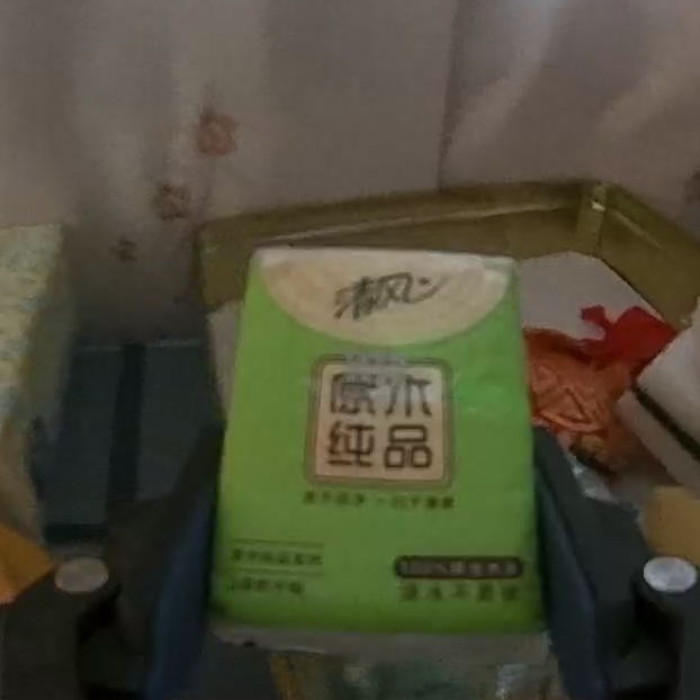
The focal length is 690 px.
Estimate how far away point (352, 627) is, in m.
0.088
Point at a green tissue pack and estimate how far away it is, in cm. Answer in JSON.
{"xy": [374, 504], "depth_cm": 9.7}
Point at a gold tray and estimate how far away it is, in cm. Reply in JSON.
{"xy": [518, 220], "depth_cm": 31.5}
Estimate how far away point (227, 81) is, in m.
0.242
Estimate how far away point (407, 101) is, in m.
0.263
